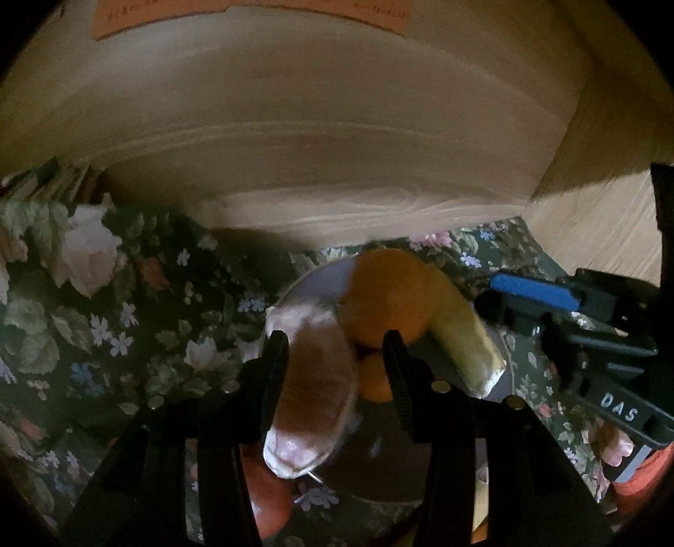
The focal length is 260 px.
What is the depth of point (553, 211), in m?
0.285
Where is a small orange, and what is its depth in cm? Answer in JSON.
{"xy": [387, 295], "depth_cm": 14.1}
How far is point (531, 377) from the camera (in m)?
0.182
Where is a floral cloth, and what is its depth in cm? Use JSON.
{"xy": [122, 306], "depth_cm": 9.8}
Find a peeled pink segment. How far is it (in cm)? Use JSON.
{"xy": [316, 401], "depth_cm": 12.2}
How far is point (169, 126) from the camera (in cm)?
11.8
